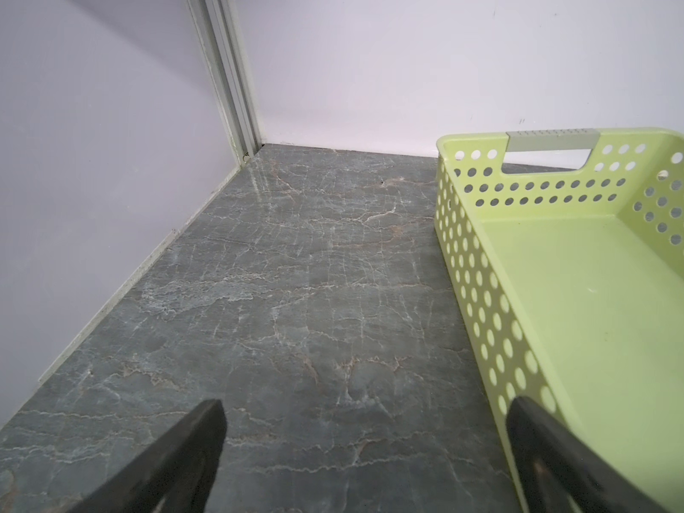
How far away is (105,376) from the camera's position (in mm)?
212

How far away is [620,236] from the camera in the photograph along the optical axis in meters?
0.260

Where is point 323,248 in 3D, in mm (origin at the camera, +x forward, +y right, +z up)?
(284, -17, 7)

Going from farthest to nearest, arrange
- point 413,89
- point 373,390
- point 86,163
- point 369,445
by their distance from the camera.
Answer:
point 413,89, point 86,163, point 373,390, point 369,445

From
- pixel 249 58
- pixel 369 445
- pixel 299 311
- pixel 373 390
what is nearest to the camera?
pixel 369 445

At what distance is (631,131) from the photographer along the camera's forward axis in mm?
233

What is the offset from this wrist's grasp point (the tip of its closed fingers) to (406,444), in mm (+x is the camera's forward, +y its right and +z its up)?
(71, 32, -52)

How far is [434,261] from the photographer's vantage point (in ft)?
0.855

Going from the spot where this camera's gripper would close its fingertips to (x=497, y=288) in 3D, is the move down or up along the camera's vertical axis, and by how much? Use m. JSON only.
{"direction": "up", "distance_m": 0.034}

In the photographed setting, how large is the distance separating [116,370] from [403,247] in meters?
0.242

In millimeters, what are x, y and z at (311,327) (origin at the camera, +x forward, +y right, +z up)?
(225, -22, -51)

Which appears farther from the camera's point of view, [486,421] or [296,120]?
[296,120]

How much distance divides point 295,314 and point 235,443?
0.088 meters

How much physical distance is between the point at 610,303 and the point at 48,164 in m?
0.452

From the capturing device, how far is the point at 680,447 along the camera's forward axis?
0.489 feet

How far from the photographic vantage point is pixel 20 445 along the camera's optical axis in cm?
18.8

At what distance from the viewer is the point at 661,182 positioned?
23.6cm

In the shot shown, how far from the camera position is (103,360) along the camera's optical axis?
0.726ft

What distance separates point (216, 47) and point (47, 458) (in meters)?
0.416

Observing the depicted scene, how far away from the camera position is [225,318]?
0.237 meters

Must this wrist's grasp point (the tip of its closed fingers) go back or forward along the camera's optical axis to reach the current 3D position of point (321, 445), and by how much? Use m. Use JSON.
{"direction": "forward", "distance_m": 0.077}

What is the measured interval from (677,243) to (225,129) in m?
0.527

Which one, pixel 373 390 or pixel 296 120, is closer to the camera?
pixel 373 390

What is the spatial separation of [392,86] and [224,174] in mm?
272

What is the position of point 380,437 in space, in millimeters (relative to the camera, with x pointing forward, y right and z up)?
(170, 23, -100)

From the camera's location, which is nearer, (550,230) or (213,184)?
(550,230)

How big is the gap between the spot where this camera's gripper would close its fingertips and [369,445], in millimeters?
91
